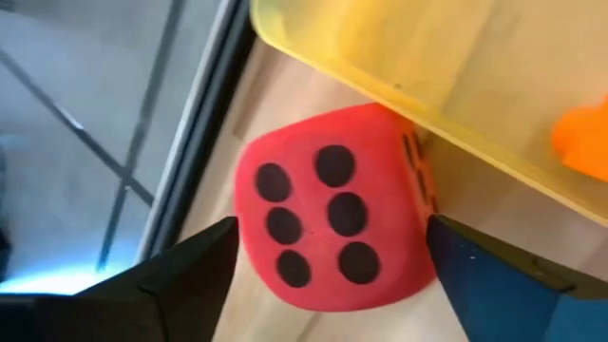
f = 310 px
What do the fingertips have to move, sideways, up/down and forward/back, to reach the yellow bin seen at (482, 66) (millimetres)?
right by 81 mm, then up by 54 mm, then forward by 72 mm
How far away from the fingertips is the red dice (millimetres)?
roughly 13 mm
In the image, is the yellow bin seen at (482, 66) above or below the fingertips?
above
